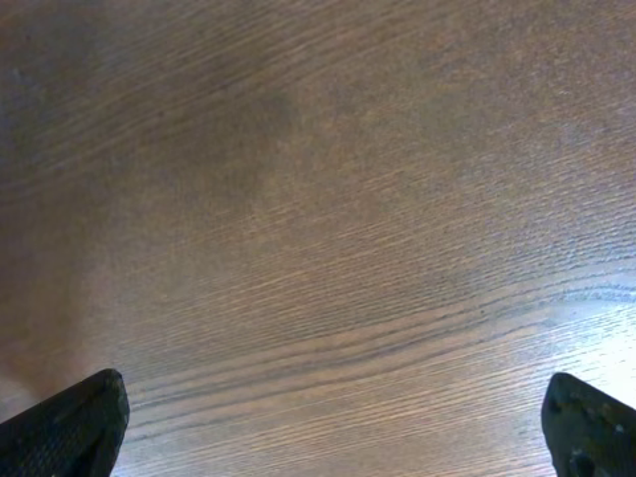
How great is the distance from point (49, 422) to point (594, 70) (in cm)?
25.6

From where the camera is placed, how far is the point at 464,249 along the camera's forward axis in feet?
0.75

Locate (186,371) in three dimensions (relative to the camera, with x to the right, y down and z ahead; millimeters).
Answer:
(-81, 82, 268)

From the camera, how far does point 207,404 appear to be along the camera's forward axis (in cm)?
26.7

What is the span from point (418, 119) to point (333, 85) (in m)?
0.05

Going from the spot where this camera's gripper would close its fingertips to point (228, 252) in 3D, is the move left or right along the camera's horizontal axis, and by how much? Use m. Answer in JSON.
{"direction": "left", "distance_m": 0.055}

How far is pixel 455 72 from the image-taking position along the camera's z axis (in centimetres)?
22.2

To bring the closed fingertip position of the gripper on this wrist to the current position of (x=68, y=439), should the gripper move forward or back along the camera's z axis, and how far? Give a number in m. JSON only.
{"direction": "back", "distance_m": 0.019}

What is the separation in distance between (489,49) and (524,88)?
2.7cm

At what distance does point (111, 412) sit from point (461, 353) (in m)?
0.19

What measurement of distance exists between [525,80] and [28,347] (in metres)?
0.34

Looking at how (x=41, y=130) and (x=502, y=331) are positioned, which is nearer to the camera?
(x=502, y=331)

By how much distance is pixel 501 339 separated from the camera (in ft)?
0.75

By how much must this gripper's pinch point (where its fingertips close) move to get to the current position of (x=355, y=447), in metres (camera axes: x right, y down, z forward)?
(0.019, 0.087, 0.155)

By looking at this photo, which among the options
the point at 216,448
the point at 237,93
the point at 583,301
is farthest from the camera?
the point at 216,448

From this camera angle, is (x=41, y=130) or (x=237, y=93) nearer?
(x=237, y=93)

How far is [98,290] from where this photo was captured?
0.28 metres

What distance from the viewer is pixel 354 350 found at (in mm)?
245

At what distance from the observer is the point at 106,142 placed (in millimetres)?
265

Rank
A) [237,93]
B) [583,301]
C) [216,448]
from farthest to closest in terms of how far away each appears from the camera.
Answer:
[216,448] > [237,93] > [583,301]

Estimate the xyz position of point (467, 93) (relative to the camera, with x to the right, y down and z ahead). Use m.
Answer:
(0.078, -0.076, 0.222)

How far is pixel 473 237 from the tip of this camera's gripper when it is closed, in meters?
0.16

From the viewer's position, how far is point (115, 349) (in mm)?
276

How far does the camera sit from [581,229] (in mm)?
216

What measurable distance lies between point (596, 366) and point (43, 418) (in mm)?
245

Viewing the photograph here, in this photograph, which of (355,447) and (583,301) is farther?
(355,447)

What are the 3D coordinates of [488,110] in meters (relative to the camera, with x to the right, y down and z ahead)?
(0.089, -0.067, 0.220)
